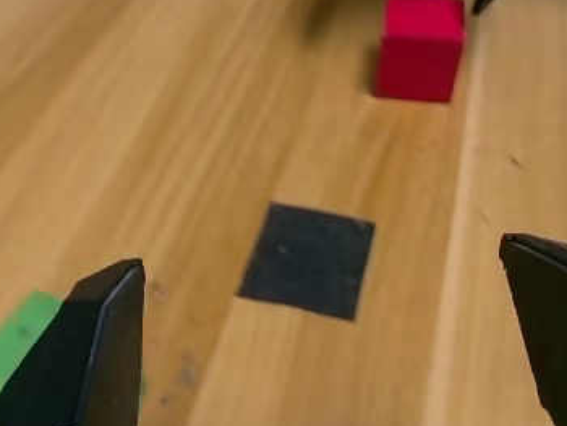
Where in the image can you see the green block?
(20, 347)

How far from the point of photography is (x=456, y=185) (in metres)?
0.314

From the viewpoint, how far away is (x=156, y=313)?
0.259 metres

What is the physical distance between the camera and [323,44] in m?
0.397

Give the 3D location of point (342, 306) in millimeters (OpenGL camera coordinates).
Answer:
(24, -39, -263)

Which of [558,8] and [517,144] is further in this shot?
[558,8]

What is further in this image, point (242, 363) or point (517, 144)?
point (517, 144)

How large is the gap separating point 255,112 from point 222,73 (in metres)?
0.040

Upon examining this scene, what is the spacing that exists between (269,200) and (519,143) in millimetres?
134

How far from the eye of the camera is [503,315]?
0.860ft

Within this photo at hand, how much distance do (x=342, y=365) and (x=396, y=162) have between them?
12.1 cm

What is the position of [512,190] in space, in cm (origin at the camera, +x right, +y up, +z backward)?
(10.9, 1.0, -31.3)

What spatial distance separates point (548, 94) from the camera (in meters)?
0.364

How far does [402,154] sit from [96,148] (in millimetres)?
158

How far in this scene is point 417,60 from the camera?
0.342m

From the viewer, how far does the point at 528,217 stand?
301 mm

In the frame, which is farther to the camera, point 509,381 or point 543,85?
point 543,85

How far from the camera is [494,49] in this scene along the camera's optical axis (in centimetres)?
39.4
